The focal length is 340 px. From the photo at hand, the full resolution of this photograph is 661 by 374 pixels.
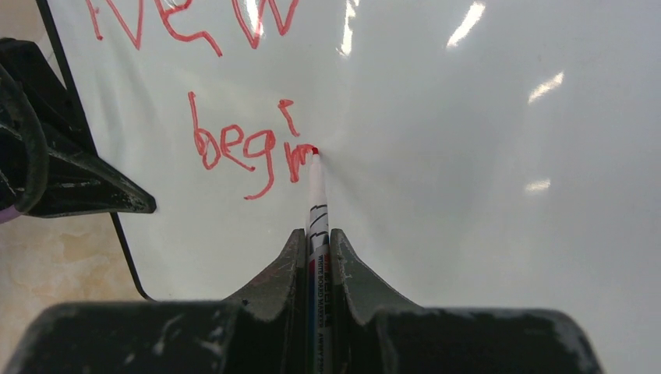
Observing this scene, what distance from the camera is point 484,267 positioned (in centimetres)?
20.6

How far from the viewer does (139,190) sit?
0.221m

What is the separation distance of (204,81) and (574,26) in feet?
0.533

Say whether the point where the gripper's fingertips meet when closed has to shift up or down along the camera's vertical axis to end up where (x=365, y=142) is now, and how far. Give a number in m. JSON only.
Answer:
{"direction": "up", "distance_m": 0.045}

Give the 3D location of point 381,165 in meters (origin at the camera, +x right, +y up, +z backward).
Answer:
(0.027, 0.013, -0.178)

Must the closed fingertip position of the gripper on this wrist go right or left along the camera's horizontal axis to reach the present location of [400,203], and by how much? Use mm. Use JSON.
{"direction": "right", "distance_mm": 43}

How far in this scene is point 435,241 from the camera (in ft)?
0.661

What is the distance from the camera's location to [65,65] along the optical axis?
0.583 feet

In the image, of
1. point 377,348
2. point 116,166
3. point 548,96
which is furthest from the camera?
point 116,166

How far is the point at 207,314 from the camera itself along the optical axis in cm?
3.3

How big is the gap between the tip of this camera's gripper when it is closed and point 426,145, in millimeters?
69

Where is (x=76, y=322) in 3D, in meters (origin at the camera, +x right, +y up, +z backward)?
(-0.025, -0.013, -0.032)

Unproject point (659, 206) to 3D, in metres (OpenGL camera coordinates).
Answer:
(0.161, -0.008, -0.163)

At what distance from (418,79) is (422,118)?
18 millimetres

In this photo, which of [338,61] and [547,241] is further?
[547,241]

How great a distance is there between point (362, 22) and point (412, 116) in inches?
1.88

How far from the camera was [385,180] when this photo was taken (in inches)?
7.21

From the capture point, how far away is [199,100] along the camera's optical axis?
0.175m

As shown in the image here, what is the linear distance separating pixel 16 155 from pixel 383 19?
21.7cm

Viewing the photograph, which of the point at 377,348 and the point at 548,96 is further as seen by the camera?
the point at 548,96

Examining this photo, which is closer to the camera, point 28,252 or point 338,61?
point 338,61

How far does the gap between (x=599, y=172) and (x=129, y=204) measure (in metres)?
0.271

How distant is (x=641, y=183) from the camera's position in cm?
15.8

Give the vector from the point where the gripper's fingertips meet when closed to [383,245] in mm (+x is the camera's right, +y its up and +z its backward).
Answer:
(37, -15, -63)

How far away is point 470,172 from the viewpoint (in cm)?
17.1

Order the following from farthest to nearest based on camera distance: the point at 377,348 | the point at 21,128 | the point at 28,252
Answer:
1. the point at 28,252
2. the point at 21,128
3. the point at 377,348

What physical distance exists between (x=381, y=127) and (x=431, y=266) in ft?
0.331
